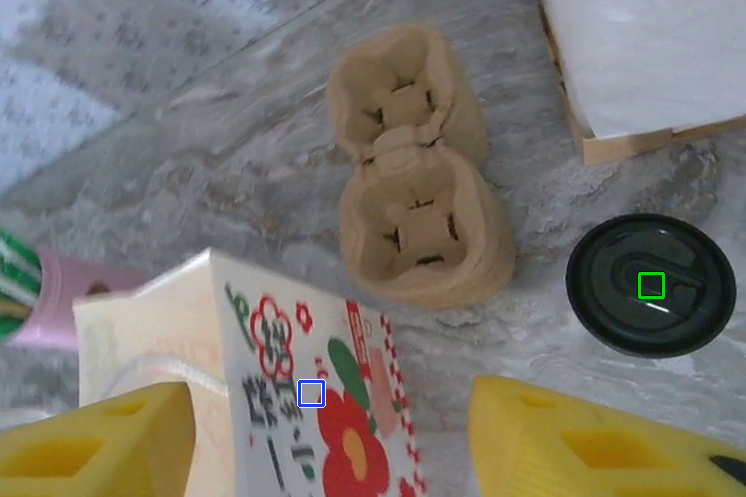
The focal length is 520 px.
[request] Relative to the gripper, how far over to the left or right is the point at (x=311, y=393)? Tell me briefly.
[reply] 0.9 cm left, approximately.
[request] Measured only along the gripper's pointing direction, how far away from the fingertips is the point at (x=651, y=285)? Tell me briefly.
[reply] Roughly 18.3 cm ahead of the tips.
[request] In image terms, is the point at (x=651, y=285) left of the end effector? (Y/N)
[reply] N
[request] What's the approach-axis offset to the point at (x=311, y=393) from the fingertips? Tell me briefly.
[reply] About 17.2 cm, forward only.
